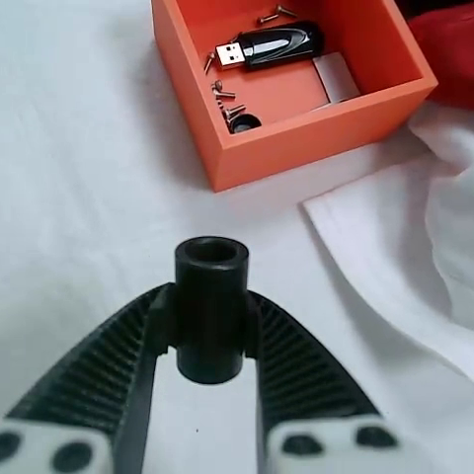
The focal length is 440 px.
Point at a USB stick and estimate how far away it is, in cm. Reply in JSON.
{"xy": [292, 41], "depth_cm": 24.3}
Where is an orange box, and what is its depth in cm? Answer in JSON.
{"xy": [367, 30], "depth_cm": 22.7}
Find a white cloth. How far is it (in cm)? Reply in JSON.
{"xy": [429, 236], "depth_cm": 21.3}
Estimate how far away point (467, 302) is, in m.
0.206
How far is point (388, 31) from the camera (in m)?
0.214
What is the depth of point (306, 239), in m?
0.228
